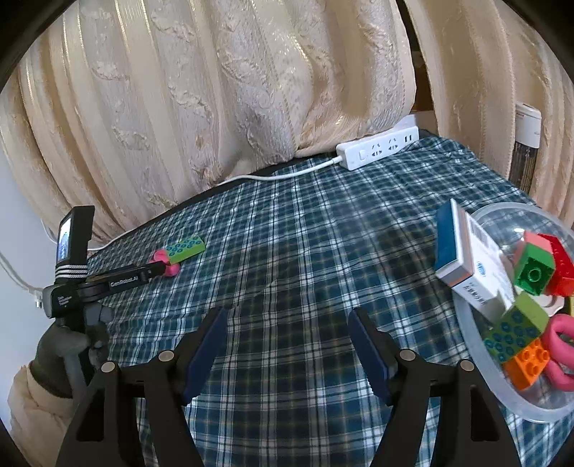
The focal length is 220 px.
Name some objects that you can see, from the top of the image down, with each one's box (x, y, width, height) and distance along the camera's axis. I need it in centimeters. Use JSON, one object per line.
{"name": "white power strip", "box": [336, 125, 83, 46], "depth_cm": 33.8}
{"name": "green toy brick", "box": [165, 235, 41, 29], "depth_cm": 29.8}

